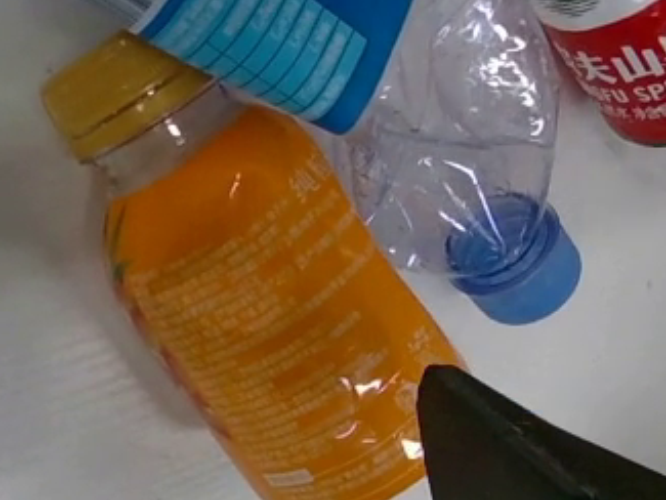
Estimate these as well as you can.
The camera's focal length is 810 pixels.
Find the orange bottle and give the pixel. (x=259, y=308)
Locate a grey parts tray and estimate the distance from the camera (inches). I don't see a grey parts tray.
